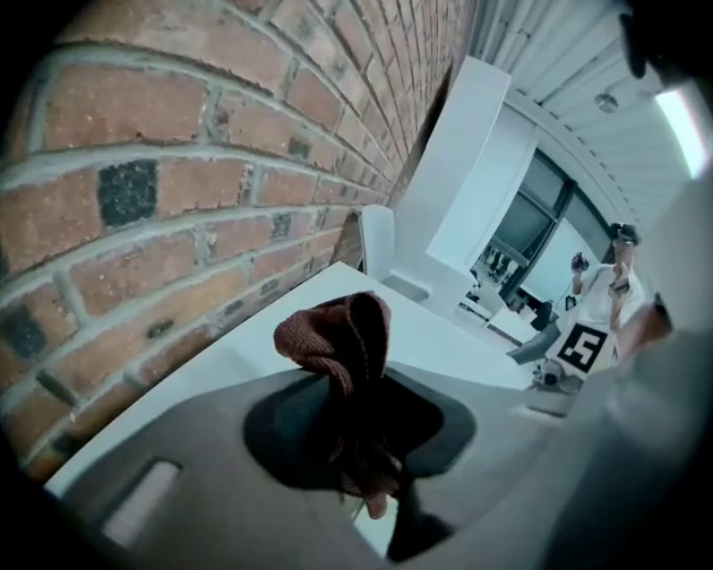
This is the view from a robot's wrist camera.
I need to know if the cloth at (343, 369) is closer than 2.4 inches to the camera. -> No
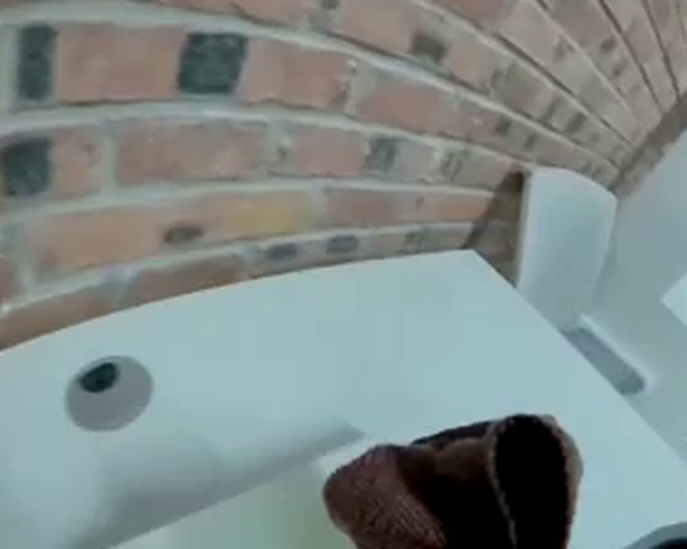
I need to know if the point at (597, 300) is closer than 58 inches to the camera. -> Yes
